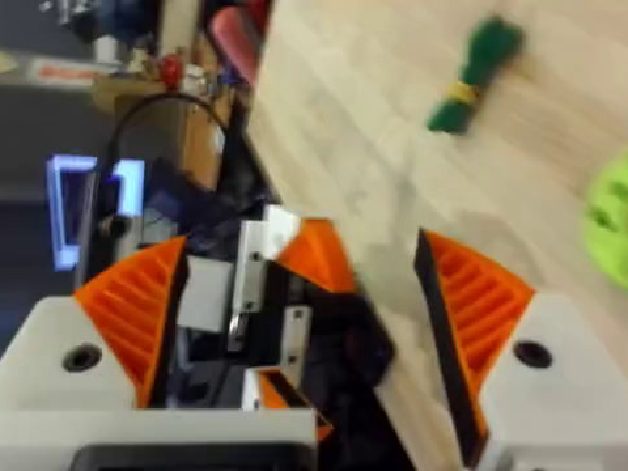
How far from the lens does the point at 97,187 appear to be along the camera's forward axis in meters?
0.38

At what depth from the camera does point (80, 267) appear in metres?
0.38

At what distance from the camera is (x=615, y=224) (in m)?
0.29

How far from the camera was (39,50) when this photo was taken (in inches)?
135.14

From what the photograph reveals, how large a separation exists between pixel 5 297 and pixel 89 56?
2083mm

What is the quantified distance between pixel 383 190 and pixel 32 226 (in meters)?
2.78

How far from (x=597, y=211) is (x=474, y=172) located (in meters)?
0.13

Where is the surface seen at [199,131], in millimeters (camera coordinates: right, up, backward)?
(-432, 393, -1784)

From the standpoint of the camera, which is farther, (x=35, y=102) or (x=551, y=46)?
(x=35, y=102)

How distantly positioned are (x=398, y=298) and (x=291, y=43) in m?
0.47

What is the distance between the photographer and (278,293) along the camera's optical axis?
387 millimetres

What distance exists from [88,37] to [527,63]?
3.85 m

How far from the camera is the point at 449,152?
439mm

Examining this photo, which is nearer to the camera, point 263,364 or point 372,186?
point 263,364

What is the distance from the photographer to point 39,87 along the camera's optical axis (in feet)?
10.88

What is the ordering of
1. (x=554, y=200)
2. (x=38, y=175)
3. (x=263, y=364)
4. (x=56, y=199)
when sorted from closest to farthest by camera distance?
(x=554, y=200) → (x=263, y=364) → (x=56, y=199) → (x=38, y=175)

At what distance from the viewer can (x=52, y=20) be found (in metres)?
3.43

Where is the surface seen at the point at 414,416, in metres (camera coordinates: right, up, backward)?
(0.101, -0.184, -0.493)

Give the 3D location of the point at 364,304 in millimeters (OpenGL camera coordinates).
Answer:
(58, -80, -560)

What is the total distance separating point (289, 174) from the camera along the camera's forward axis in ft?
2.55

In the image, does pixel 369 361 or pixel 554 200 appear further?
pixel 369 361

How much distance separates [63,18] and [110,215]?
3761 millimetres

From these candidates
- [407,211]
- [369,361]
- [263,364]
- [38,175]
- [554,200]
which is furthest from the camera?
[38,175]
